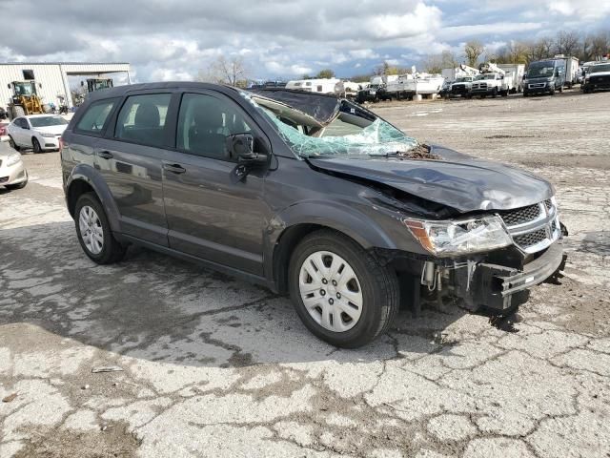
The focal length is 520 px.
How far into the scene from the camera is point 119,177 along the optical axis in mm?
4926

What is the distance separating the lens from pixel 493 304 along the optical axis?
301 centimetres

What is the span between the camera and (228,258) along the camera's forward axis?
158 inches

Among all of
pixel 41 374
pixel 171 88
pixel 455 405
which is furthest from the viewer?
pixel 171 88

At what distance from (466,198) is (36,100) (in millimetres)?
37938

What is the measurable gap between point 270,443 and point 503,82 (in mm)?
44158

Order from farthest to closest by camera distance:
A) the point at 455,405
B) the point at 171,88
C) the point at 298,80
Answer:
the point at 298,80, the point at 171,88, the point at 455,405

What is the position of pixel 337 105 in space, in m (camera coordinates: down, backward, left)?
(-1.12, -4.70, -0.30)

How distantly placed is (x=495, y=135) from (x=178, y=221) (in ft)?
42.2

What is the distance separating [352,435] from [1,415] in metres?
2.01

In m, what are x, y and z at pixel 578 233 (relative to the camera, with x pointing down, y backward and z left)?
(0.05, -5.59, -2.95)

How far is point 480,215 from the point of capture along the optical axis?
312 cm

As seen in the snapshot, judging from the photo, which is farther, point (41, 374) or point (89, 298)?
point (89, 298)

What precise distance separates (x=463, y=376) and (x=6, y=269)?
4.93 metres

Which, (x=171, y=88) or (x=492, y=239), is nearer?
(x=492, y=239)

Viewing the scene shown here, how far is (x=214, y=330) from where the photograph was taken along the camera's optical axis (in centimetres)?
387

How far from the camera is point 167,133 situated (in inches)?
175

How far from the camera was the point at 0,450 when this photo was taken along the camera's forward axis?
266 cm

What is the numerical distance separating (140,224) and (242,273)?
4.62 ft

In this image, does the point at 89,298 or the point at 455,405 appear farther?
the point at 89,298

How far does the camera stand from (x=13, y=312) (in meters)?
4.42

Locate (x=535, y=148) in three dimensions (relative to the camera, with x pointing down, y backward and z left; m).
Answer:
(-1.88, -12.05, -5.36)

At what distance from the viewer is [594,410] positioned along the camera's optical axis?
2707mm
